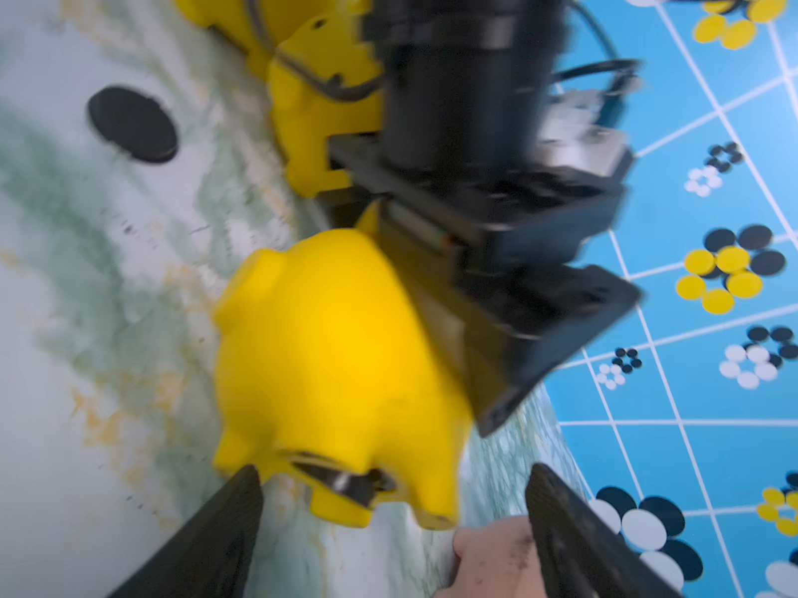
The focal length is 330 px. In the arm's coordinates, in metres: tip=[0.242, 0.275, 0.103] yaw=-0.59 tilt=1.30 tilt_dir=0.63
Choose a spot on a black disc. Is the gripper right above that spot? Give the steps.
Black disc: at (129, 119)
Where the gripper would land: (360, 487)
Gap right in the image: about -0.100 m
Gap up in the image: about 0.137 m
Image right, in the arm's axes = (cos(yaw), sin(yaw)) = (cos(-0.59), sin(-0.59)) = (0.831, -0.556)
Image up, in the arm's axes = (-sin(yaw), cos(yaw)) = (0.556, 0.831)
Move = gap right * image right + gap up * image up = -0.100 * (0.831, -0.556) + 0.137 * (0.556, 0.831) = (-0.007, 0.169) m
Goal = tip + move = (0.242, 0.275) + (-0.007, 0.169) = (0.235, 0.444) m
Length of the move = sqrt((-0.007)^2 + 0.169^2) = 0.169 m
Lined up (within 0.02 m)? 0.169 >= 0.02, so no
